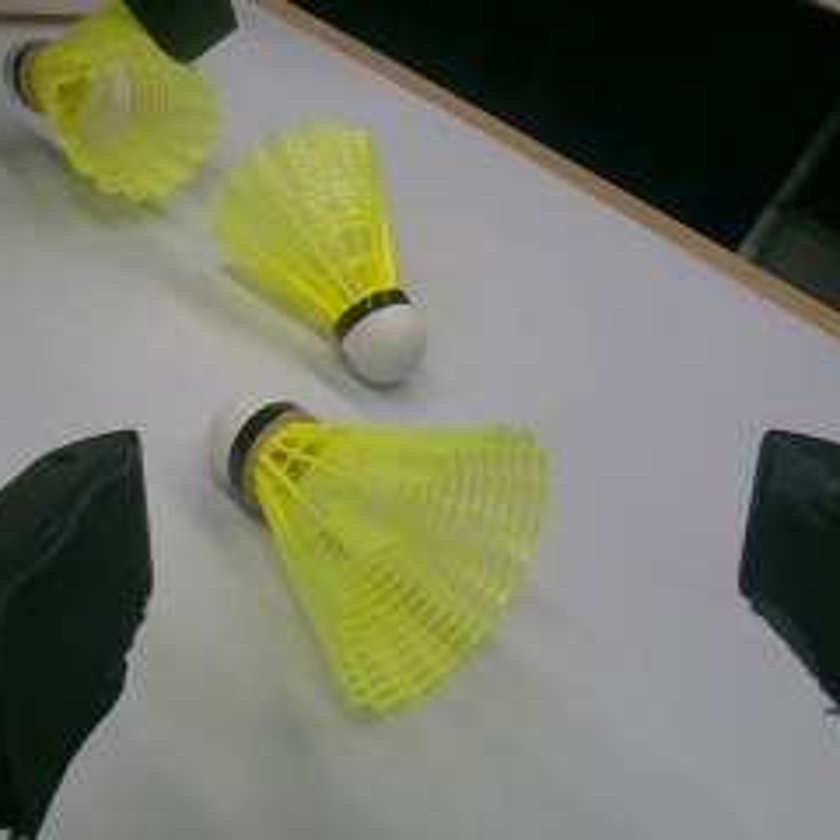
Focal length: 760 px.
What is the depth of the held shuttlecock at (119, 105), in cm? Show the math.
Physical span ≈ 5.2 cm
Edges: (59, 147), (181, 64)
Apparent span = sqrt((181 - 59)^2 + (147 - 64)^2) = 148 px
Depth = focal length * physical span / apparent span = 760 * 5.2 / 148 = 26.7 cm
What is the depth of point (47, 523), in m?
0.073
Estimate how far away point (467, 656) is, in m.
0.181
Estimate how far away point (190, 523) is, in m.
0.186
